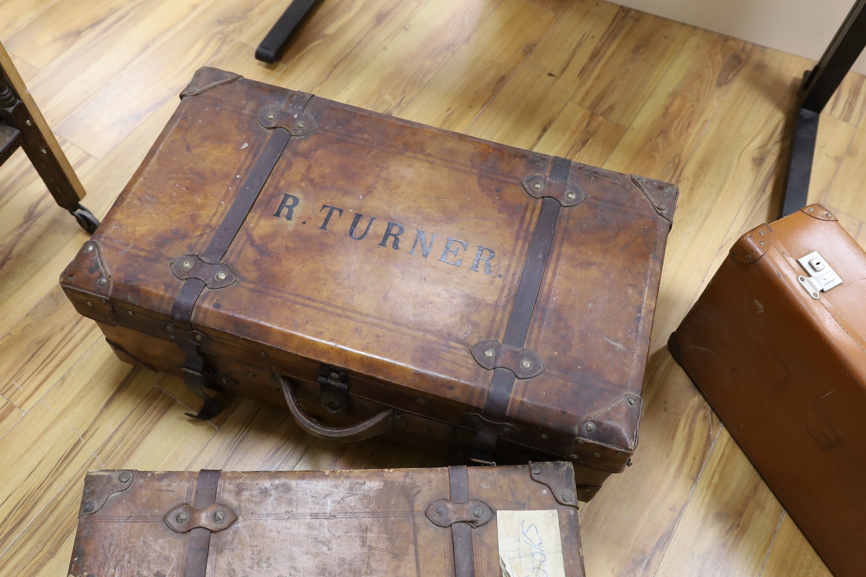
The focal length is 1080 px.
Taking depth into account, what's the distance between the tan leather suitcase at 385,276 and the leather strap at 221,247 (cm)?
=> 21.0 centimeters
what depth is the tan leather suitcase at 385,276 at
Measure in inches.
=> 53.2 inches
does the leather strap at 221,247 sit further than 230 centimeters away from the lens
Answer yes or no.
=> No
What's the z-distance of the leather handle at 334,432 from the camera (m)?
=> 1.323 meters
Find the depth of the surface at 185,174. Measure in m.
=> 1.402 meters
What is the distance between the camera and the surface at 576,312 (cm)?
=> 134.0 centimeters
